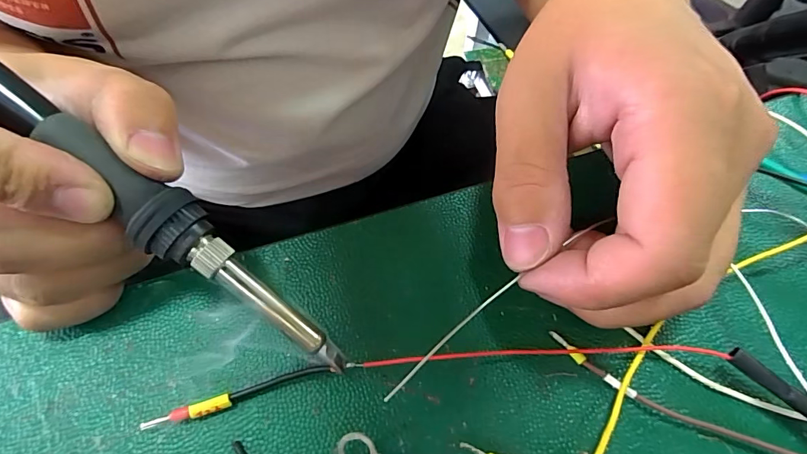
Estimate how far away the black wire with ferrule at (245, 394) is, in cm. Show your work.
Endpoints: (140, 429), (332, 367)
Physical size ≈ 6.7 cm
Size in pixels = √((332 - 140)² + (429 - 367)²) = 202 px
Focal length ≈ 420 px
Distance from the camera = focal length · physical size / size in pixels = 420 · 6.7 / 202 = 13.9 cm
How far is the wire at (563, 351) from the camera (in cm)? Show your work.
Endpoints: (361, 363), (728, 353)
Physical size ≈ 12.6 cm
Size in pixels = √((728 - 361)² + (363 - 353)²) = 367 px
Distance from the camera = focal length · physical size / size in pixels = 420 · 12.6 / 367 = 14.4 cm
